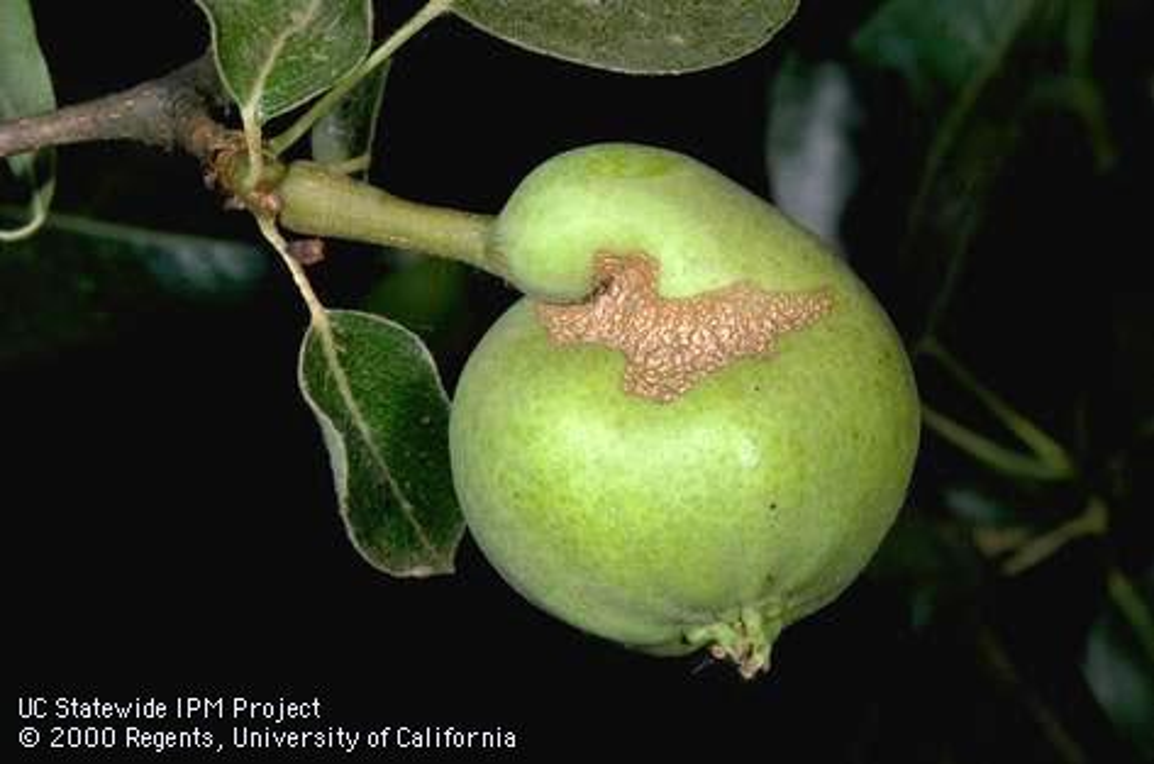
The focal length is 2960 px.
> The green pear seen at column 679, row 408 closer than 40 centimetres to the lens?
(A) No (B) Yes
B
> For this image, determine the depth of pixel column 664, row 101.
(A) 203 centimetres (B) 94 centimetres (C) 44 centimetres (D) 20 centimetres
C
> depth from camera for pixel column 154, row 130
(A) 19 centimetres (B) 34 centimetres
B
